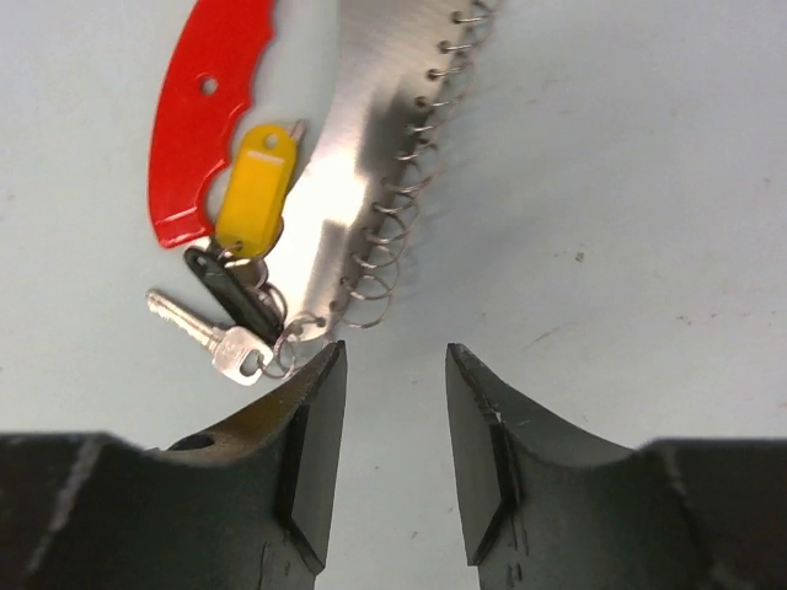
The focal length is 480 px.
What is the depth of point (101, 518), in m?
0.034
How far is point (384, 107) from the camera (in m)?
0.177
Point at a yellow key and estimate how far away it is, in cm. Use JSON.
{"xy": [250, 215], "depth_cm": 17.3}
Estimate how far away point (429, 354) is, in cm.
20.1
